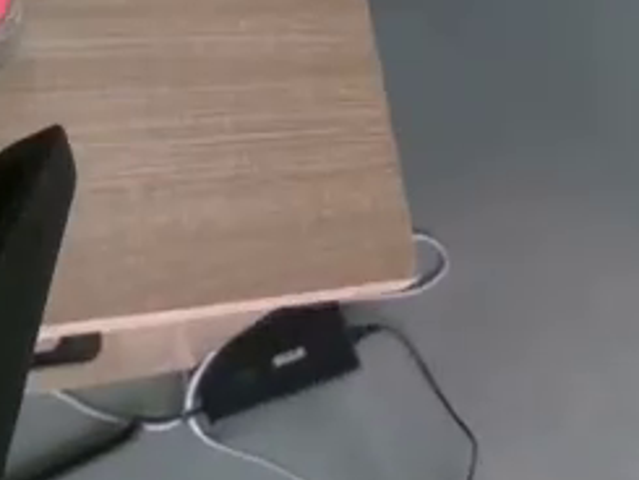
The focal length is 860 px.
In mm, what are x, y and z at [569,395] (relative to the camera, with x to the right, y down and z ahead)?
(372, 228, 1266)

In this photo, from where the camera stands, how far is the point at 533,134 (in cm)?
132.4

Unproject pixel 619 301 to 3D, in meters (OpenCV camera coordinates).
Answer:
(0.466, 0.094, 1.316)

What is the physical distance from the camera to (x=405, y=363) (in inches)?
47.37

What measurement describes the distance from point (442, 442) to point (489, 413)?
8.3 cm

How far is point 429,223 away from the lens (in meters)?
1.254

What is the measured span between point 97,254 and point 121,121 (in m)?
0.062

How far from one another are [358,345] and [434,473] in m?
0.204

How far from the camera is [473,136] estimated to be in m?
1.296

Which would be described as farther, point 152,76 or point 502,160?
point 502,160

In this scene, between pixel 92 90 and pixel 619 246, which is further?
pixel 619 246

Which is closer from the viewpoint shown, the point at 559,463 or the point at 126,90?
the point at 126,90

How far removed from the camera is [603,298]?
4.294 ft

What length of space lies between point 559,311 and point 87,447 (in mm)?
700

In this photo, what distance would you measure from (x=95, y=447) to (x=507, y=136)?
744 mm

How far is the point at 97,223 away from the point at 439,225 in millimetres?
927

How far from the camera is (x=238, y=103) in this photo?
0.403 meters

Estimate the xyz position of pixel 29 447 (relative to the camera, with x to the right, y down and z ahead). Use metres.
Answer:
(-0.350, 0.250, 1.051)

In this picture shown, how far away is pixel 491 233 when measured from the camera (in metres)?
1.278

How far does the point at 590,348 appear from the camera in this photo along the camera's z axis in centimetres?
128.9

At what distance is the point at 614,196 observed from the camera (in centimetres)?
134.4
